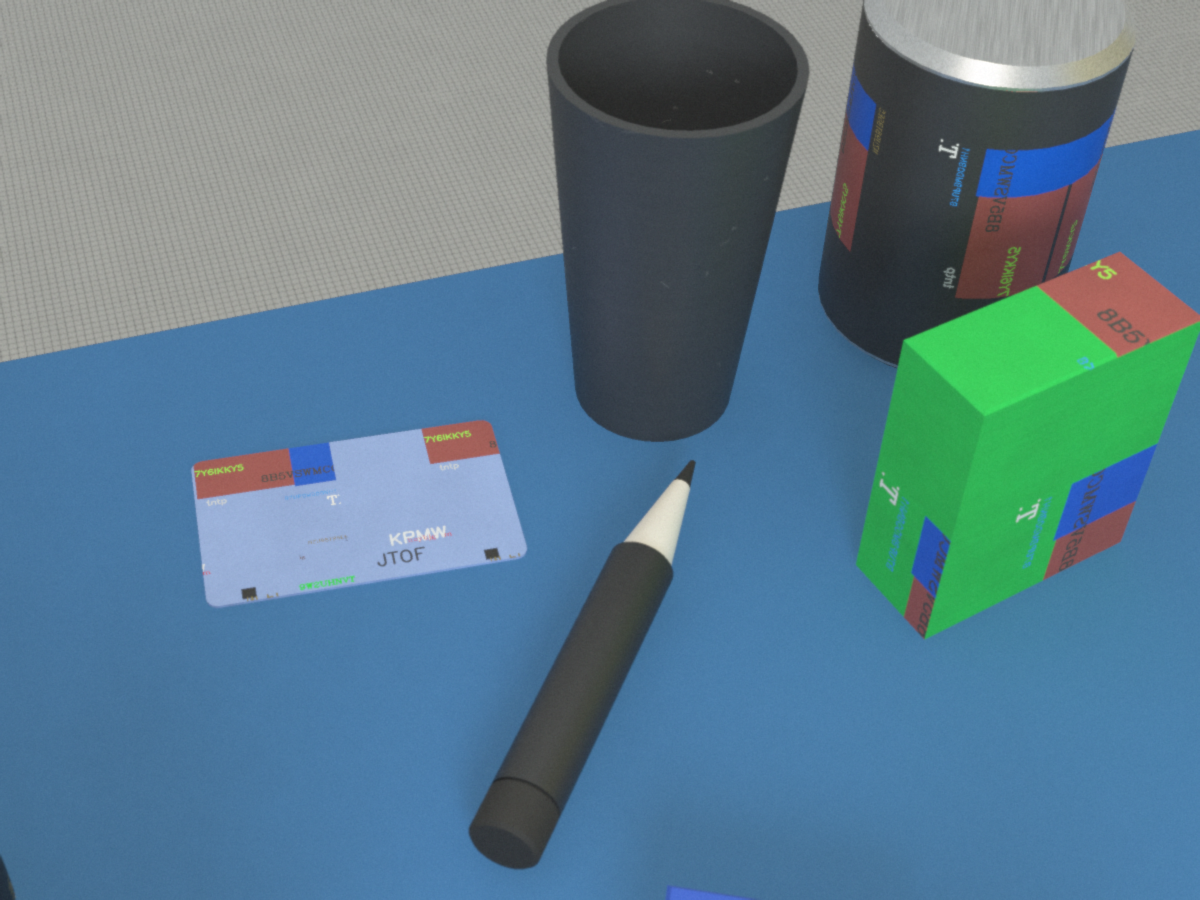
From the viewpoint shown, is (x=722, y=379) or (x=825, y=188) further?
(x=825, y=188)

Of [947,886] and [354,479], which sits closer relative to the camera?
[947,886]

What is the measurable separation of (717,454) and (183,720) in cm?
16.8

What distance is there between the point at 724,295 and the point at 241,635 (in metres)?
0.15

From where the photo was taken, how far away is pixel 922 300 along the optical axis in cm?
49.9

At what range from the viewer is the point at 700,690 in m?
0.44

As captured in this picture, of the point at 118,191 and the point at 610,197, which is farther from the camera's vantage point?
the point at 118,191

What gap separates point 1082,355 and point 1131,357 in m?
0.01

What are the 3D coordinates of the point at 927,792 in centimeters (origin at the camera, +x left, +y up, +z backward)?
(-8.0, -8.3, -41.8)

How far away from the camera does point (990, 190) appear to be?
46.8cm

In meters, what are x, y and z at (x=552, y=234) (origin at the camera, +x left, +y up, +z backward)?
(0.051, 0.229, -1.832)

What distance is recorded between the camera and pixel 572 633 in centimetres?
43.0

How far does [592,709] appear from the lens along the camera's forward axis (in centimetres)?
41.3

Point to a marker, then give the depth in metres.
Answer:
(580, 689), 0.414 metres

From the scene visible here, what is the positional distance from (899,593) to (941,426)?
62 millimetres

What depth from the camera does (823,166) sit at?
76.16 inches

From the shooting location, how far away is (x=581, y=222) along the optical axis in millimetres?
448

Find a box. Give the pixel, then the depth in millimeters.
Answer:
(1021, 439), 409 millimeters

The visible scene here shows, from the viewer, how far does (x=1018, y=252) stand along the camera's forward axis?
485mm
